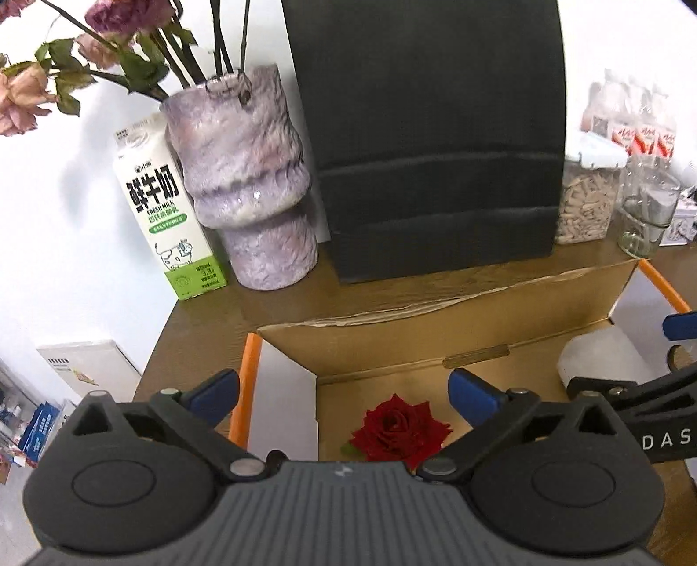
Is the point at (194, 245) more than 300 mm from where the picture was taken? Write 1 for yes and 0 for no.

1

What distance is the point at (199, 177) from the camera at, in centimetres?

About 28.5 cm.

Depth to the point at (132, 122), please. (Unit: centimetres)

About 35.0 cm.

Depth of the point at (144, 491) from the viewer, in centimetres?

About 4.3 cm.

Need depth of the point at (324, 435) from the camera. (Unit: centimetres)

About 22.6 cm.

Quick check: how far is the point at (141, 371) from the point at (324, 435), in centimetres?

About 71.2 cm.

